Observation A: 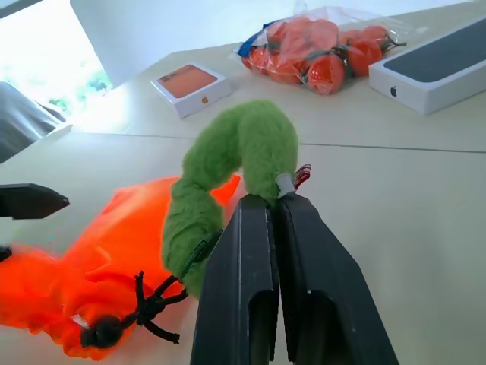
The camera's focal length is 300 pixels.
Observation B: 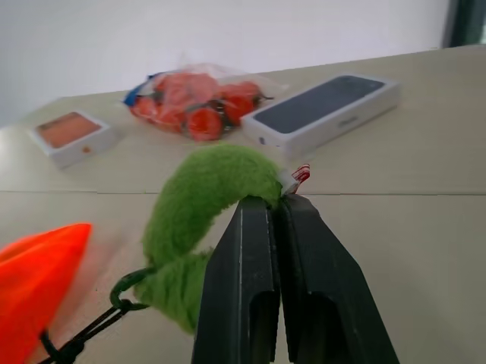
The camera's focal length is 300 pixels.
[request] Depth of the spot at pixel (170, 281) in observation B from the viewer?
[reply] about 0.099 meters
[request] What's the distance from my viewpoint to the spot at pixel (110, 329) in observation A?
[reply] about 0.159 meters
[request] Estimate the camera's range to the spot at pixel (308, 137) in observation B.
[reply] about 0.320 meters
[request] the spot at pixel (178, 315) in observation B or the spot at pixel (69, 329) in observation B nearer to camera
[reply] the spot at pixel (178, 315) in observation B
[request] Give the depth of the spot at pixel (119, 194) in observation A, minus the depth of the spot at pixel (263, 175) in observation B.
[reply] 0.205 meters
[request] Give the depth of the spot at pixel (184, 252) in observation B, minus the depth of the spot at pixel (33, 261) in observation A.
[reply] -0.077 meters
